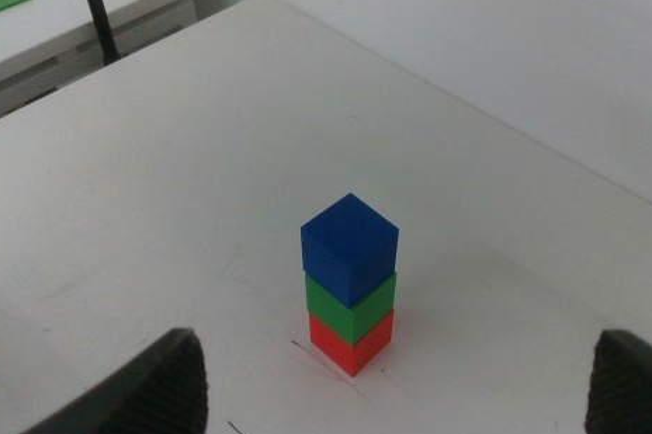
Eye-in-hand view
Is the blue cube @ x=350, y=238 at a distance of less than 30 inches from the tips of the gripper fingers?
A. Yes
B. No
A.
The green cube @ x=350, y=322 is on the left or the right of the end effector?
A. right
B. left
B.
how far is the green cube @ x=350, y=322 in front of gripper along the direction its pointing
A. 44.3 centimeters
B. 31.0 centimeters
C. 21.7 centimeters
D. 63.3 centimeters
B.
